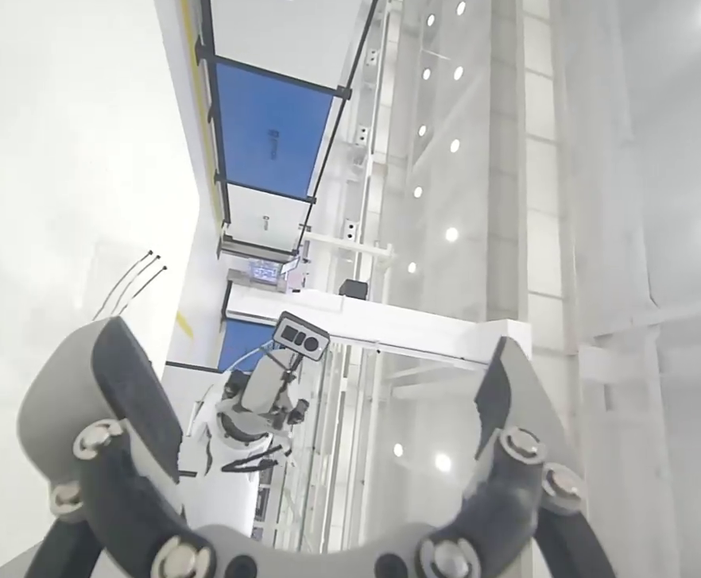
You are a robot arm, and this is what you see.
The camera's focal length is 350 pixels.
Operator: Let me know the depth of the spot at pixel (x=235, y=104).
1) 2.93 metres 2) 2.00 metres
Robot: 2) 2.00 metres
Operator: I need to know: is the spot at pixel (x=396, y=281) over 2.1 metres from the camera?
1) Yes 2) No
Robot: 1) Yes
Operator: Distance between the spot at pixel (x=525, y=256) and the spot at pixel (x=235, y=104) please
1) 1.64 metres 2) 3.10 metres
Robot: 2) 3.10 metres
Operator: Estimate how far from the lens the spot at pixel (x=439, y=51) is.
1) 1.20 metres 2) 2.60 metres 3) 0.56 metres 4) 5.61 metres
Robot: 4) 5.61 metres
